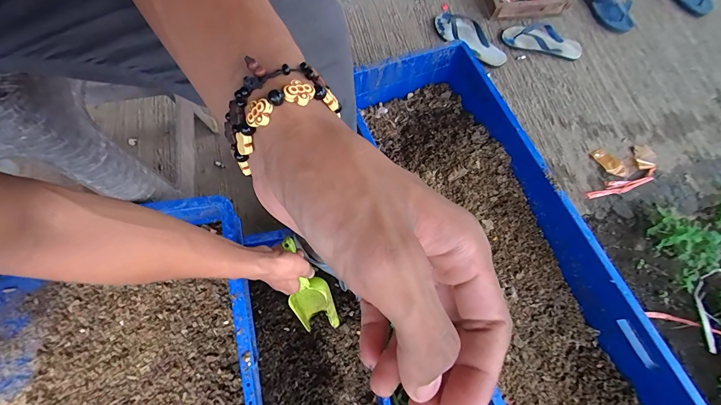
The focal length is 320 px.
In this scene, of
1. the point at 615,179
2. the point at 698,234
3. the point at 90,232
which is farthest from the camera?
the point at 615,179

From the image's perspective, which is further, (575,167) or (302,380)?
(575,167)

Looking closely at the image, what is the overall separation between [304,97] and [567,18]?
1.321 meters

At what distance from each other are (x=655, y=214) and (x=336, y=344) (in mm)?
880

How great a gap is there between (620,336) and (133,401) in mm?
860

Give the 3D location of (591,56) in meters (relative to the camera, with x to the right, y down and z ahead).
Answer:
(0.733, -0.463, 1.009)

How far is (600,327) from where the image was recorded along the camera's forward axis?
0.652 metres

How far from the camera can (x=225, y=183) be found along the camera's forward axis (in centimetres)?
79.9

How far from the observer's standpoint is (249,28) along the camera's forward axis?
0.450 feet

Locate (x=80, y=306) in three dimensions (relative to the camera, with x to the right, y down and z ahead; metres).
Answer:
(-0.465, 0.174, 0.528)

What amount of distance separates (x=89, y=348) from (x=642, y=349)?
0.958 meters

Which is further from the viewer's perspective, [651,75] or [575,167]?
[651,75]

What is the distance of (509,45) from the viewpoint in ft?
3.324

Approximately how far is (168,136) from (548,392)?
106.4 cm

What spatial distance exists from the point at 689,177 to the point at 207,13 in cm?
128.8

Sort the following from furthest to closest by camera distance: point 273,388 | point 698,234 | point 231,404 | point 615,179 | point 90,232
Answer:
point 615,179 > point 698,234 > point 273,388 > point 231,404 > point 90,232

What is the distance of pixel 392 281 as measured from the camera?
95mm

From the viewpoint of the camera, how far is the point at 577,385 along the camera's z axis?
2.102 feet

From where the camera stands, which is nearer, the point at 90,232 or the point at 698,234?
the point at 90,232

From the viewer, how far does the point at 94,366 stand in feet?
1.624

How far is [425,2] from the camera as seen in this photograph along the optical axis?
3.521 feet

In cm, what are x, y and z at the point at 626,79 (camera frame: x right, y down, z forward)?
(83.4, -38.4, 99.7)

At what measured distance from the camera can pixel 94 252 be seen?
27.0 cm
